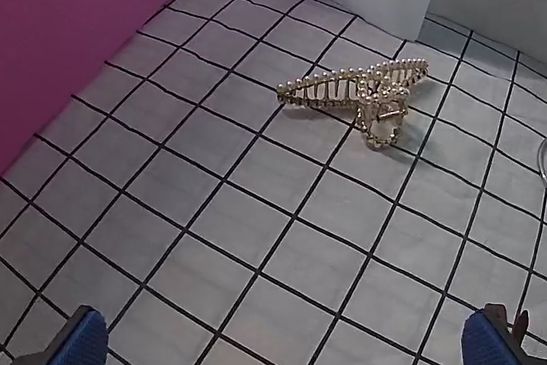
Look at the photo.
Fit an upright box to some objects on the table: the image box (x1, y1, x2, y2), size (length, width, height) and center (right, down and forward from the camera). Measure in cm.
1. brown hair clip: [277, 59, 429, 149], [11.3, 5.7, 3.5], [6.4, -5.8, 28.3] cm

